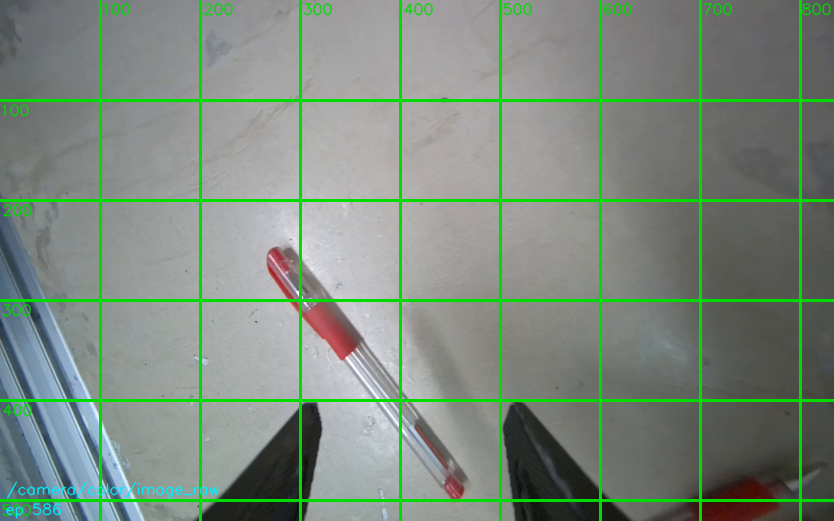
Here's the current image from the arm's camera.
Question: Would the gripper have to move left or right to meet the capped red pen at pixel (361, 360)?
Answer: left

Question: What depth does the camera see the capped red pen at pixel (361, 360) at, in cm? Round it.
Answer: approx. 15 cm

